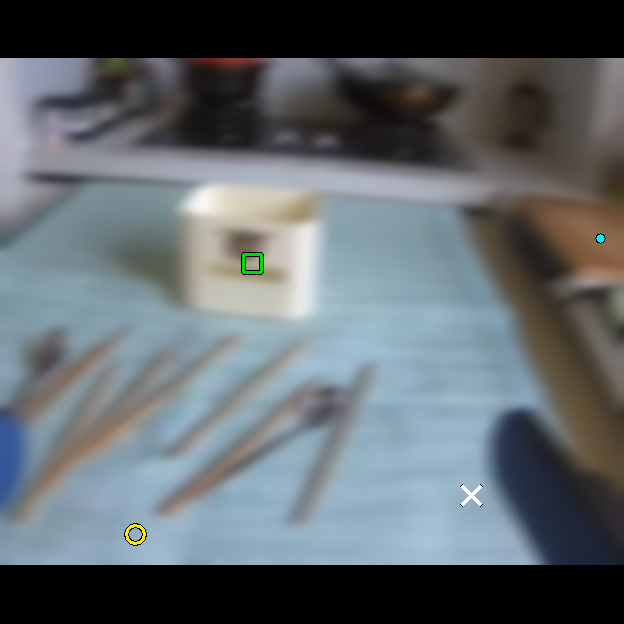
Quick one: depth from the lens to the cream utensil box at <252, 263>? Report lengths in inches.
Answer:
25.4 inches
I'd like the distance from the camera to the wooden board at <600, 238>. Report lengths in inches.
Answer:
30.7 inches
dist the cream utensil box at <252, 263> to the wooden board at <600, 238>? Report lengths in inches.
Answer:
21.0 inches
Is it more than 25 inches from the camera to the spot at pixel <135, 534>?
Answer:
No
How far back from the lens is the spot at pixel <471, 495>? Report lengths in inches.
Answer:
17.7 inches
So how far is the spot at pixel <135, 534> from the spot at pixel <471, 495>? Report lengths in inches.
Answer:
10.7 inches
